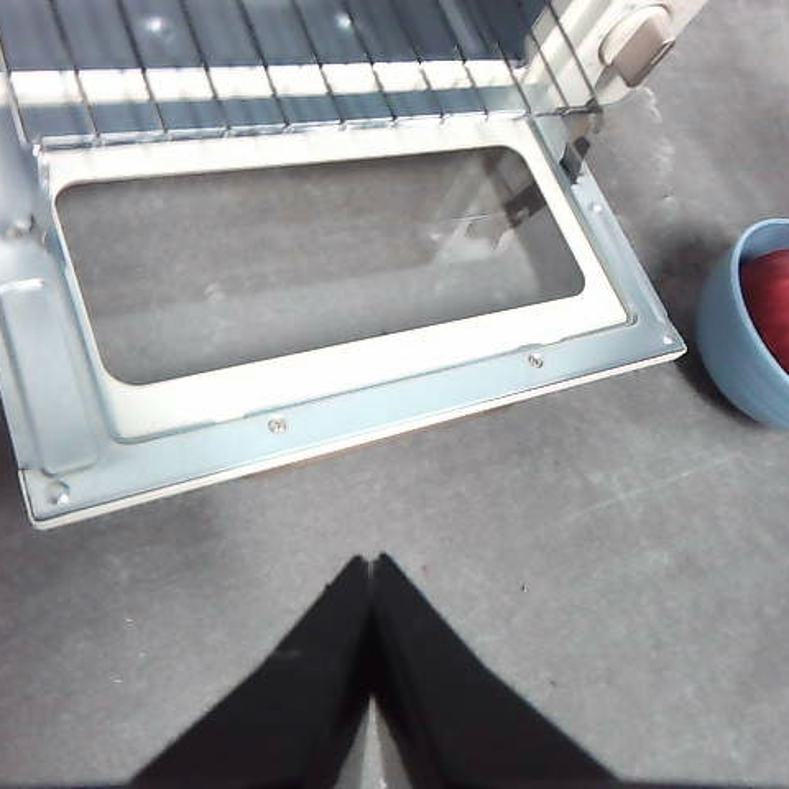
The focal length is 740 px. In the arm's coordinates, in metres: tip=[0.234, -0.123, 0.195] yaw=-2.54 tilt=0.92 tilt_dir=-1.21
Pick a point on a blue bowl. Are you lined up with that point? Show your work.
Blue bowl: pixel (742, 365)
Going straight down, the gripper lands at: (229, 712)
Offset right in the picture ≈ 0.230 m
Offset up in the picture ≈ 0.161 m
Picture right, in the arm's axes = (cos(yaw), sin(yaw)) = (cos(-2.54), sin(-2.54)) = (-0.824, -0.566)
Picture up, in the arm's axes = (-sin(yaw), cos(yaw)) = (0.566, -0.824)
Move = offset right · picture right + offset up · picture up = 0.230 · (-0.824, -0.566) + 0.161 · (0.566, -0.824) = (-0.098, -0.263) m
Target = tip + move = (0.234, -0.123) + (-0.098, -0.263) = (0.136, -0.386) m
Length of the move = √((-0.098)² + (-0.263)²) = 0.281 m
Lined up (within 0.02 m)? 0.281 ≥ 0.02, so no
